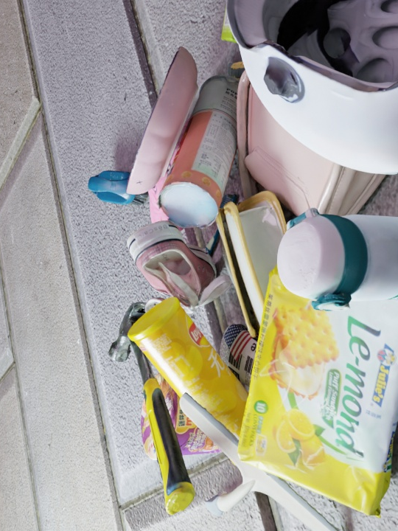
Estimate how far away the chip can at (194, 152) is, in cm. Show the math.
Edges: (233, 77), (180, 227)
True size across the line of sight ≈ 19.0 cm
Size in pixels = √((233 - 180)² + (227 - 77)²) = 159 px
Focal length ≈ 680 px
Depth = focal length · true size / size in pixels = 680 · 19.0 / 159 = 81.3 cm
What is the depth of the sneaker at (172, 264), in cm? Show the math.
Edges: (135, 232), (212, 300)
True size across the line of sight ≈ 13.0 cm
Size in pixels = √((212 - 135)² + (300 - 232)²) = 103 px
Depth = focal length · true size / size in pixels = 680 · 13.0 / 103 = 85.8 cm
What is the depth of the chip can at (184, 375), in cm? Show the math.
Edges: (145, 309), (242, 423)
True size across the line of sight ≈ 17.8 cm
Size in pixels = √((242 - 145)² + (423 - 309)²) = 150 px
Depth = focal length · true size / size in pixels = 680 · 17.8 / 150 = 80.7 cm
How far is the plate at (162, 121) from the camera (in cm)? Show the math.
Edges: (191, 54), (137, 194)
True size across the line of sight ≈ 18.7 cm
Size in pixels = √((191 - 137)² + (194 - 54)²) = 150 px
Depth = focal length · true size / size in pixels = 680 · 18.7 / 150 = 84.8 cm
